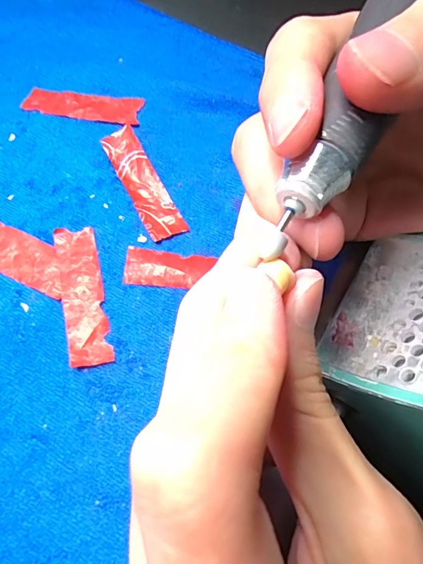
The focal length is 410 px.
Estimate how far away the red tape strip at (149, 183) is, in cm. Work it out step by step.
Endpoints: (113, 133), (171, 236)
Physical span ≈ 5.3 cm
Span in pixels = √((171 − 113)² + (236 − 133)²) = 118 px
Distance = focal length × physical span / span in pixels = 410 × 5.3 / 118 = 18.4 cm
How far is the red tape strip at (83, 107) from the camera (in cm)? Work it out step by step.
Endpoints: (24, 100), (138, 112)
Physical span ≈ 5.7 cm
Span in pixels = √((138 − 24)² + (112 − 100)²) = 115 px
Distance = focal length × physical span / span in pixels = 410 × 5.7 / 115 = 20.3 cm
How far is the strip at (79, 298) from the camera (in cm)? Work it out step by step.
Endpoints: (75, 232), (93, 367)
Physical span ≈ 5.3 cm
Span in pixels = √((93 − 75)² + (367 − 232)²) = 136 px
Distance = focal length × physical span / span in pixels = 410 × 5.3 / 136 = 16.0 cm
